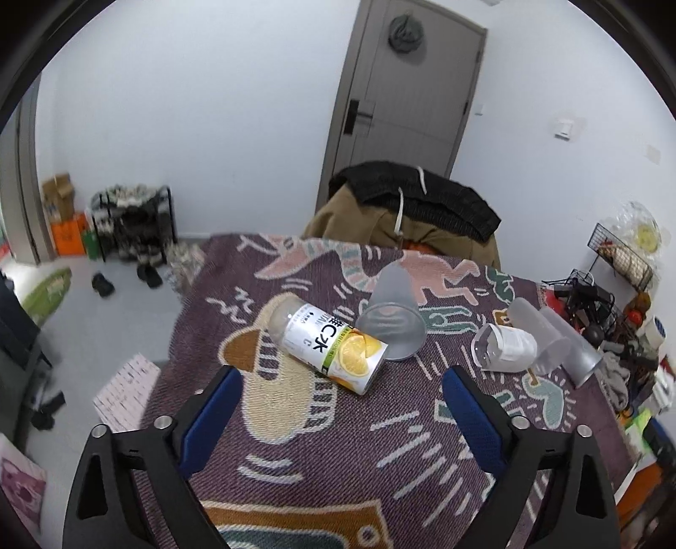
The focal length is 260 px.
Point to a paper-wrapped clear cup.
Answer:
(505, 349)

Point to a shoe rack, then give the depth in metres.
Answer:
[131,224], 1.273 metres

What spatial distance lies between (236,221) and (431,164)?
1405mm

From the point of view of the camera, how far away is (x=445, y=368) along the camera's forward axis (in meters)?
0.334

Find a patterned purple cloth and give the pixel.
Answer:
(380, 444)

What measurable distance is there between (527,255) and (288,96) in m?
1.547

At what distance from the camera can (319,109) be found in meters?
1.258

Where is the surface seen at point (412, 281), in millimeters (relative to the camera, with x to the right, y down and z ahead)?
(138, -23, 482)

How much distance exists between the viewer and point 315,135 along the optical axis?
136.6 cm

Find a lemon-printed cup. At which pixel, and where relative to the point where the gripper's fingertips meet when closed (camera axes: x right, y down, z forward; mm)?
[330, 349], offset (-10, 22, 128)

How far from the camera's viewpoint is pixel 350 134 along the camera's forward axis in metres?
1.381

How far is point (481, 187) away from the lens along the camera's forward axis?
4.298ft

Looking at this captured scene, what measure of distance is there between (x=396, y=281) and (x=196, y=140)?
159.7 cm

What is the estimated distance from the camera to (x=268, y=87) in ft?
3.659

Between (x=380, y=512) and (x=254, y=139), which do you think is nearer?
(x=380, y=512)

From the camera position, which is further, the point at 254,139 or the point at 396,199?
the point at 254,139

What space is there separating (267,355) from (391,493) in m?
0.208

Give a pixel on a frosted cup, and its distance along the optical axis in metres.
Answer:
(391,315), 0.297 metres

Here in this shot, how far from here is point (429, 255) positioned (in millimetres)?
497

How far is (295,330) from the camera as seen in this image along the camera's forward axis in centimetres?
27.0

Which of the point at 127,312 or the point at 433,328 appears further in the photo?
the point at 127,312

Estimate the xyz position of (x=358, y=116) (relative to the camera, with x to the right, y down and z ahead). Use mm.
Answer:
(113, -1068, 1311)
